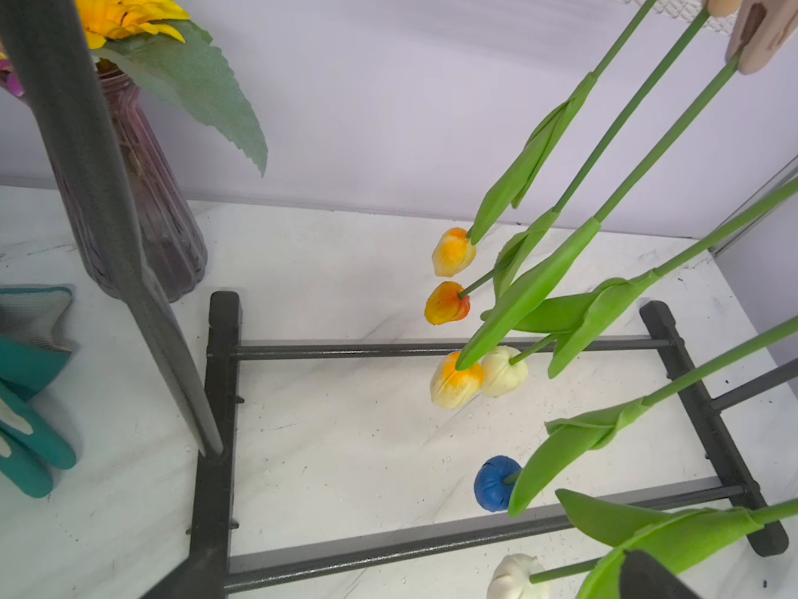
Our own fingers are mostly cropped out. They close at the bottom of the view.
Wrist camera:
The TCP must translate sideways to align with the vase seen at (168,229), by 23cm to the left.
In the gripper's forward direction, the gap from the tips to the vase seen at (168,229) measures 30cm.
